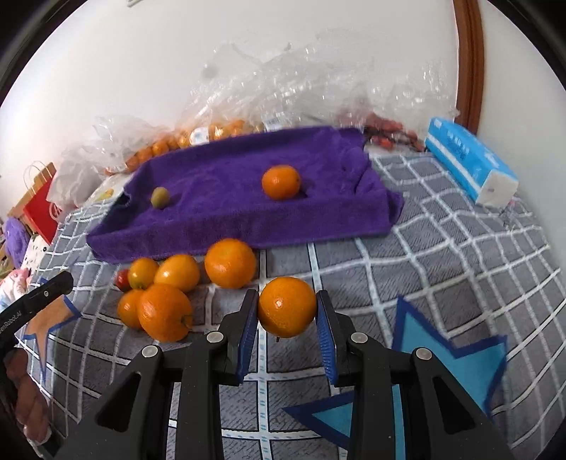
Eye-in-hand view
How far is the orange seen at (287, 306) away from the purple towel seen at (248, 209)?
approx. 99 mm

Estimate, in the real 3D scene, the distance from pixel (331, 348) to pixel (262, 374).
approx. 67 mm

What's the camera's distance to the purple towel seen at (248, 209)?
approx. 174 mm

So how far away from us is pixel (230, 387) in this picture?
approx. 108 mm

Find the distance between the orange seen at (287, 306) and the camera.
approx. 99 mm

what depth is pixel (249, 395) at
approx. 105 mm

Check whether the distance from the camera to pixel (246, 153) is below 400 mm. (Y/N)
Y

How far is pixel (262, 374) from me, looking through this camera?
approx. 115 mm

